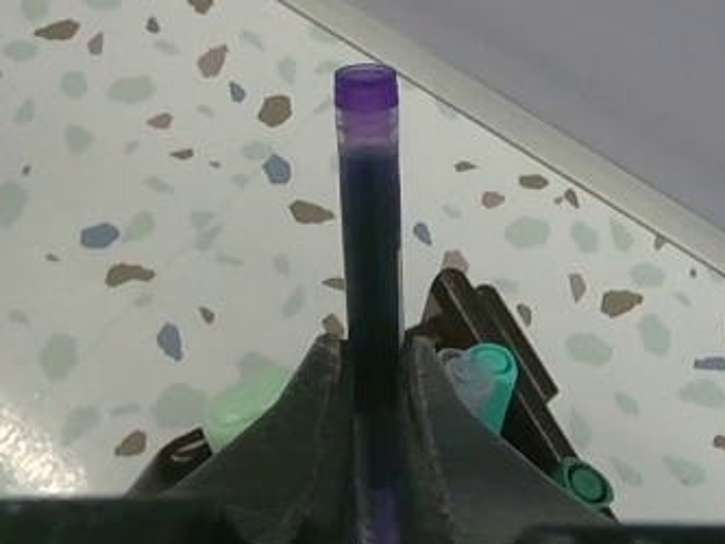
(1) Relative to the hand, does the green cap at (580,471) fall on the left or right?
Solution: Right.
